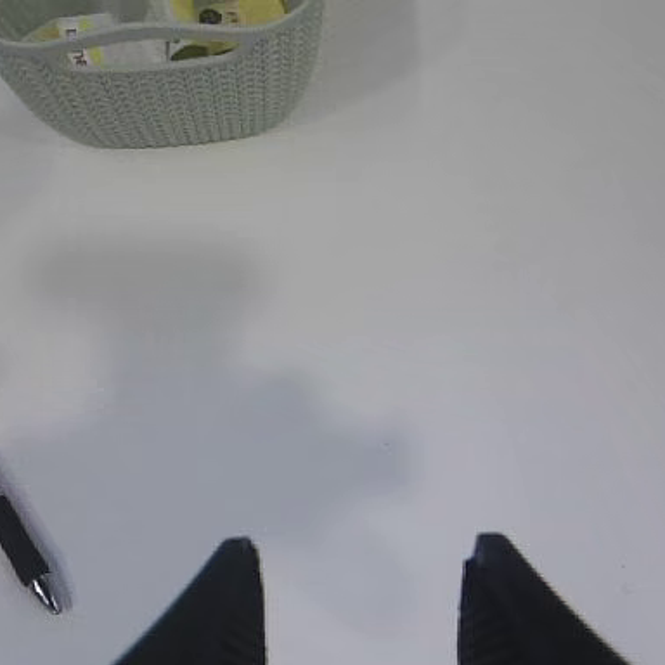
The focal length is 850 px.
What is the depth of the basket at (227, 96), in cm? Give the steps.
Actual size ≈ 12.9 cm
Opposite edges: (0, 73), (310, 73)
Size in pixels = 310 - 0 = 310 px
Distance from the camera = focal length · actual size / size in pixels = 850 · 12.9 / 310 = 35.4 cm
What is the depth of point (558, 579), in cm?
36.2
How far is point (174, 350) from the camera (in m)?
0.39
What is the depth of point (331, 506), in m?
0.37
